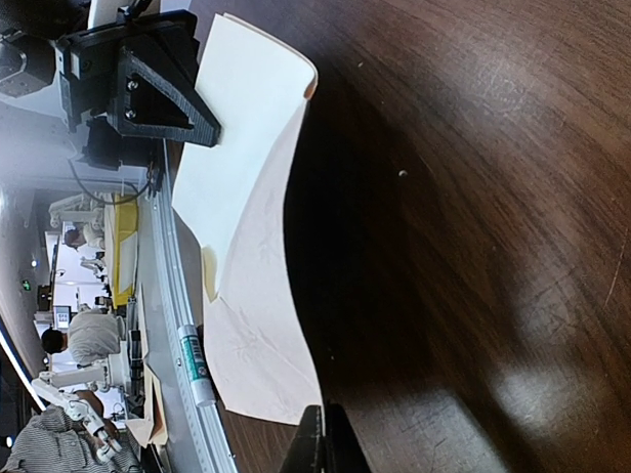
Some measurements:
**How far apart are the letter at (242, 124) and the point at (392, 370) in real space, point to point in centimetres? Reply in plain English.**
Close to 12.6 cm.

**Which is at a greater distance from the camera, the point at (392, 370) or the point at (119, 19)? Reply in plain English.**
The point at (119, 19) is deeper.

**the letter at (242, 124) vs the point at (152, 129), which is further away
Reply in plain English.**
The point at (152, 129) is more distant.

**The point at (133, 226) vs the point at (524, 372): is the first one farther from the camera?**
yes

